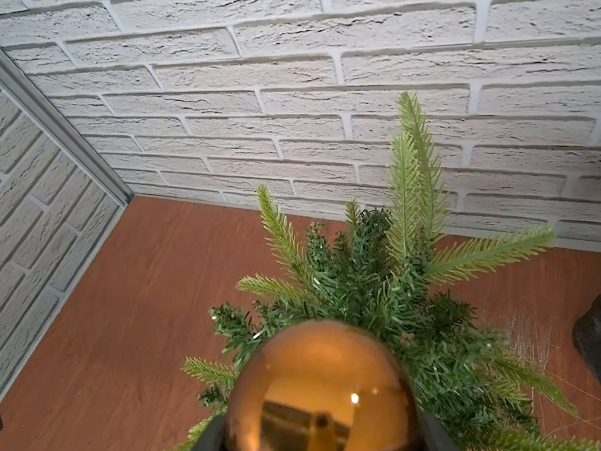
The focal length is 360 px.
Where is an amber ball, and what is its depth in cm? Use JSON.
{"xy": [323, 429], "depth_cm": 7.3}
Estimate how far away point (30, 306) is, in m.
0.72
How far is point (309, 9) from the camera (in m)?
0.41
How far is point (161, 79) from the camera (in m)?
0.56
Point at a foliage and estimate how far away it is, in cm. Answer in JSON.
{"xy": [361, 278], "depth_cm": 23.2}
